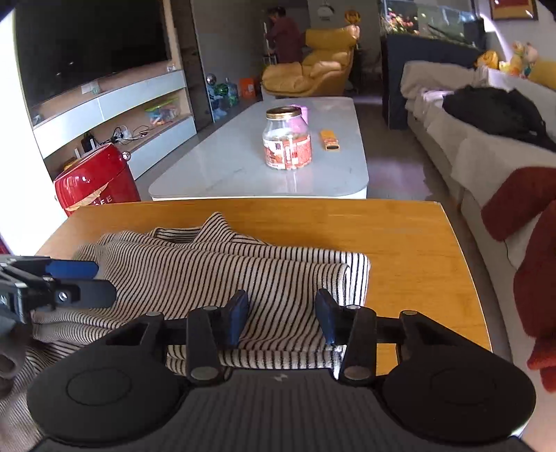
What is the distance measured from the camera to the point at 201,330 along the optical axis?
0.243 feet

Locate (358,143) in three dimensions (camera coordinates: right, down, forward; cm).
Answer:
(23.5, -28.1, 73.2)

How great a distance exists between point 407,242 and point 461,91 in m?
1.26

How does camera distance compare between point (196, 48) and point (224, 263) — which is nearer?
point (224, 263)

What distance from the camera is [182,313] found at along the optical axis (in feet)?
0.47

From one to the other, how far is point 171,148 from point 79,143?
36.26 inches

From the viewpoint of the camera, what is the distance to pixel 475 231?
81.3 centimetres

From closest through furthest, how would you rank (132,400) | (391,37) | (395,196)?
(132,400), (395,196), (391,37)

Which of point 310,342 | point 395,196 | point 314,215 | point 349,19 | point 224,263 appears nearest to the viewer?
point 310,342

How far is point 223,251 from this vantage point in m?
0.18

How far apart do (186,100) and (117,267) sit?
2.76 m

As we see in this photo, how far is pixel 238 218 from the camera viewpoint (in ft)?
0.92

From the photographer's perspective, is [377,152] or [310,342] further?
[377,152]

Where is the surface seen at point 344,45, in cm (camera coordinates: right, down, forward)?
(60.7, -184.1, 195.9)

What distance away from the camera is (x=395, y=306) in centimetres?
17.2

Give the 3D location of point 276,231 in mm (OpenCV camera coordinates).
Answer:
(-5, -4, 255)

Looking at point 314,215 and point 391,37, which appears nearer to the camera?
point 314,215

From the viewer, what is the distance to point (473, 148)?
749 mm

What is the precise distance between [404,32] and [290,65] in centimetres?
116.6

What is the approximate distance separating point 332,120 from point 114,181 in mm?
817

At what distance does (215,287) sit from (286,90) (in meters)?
2.23

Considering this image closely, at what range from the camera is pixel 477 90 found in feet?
2.73

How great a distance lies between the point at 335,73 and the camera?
181.1cm
